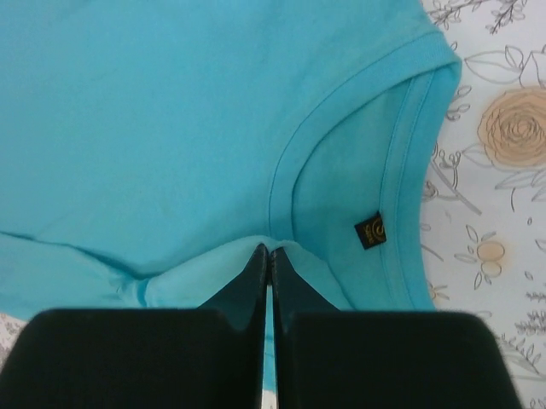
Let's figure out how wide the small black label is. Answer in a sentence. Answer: From the image, the width of the small black label is estimated at 0.6 in.
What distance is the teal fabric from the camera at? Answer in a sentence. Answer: The teal fabric is at a depth of 9.7 in.
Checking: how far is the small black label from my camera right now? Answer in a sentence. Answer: Seen from the camera, the small black label lies at a depth of 7.6 in.
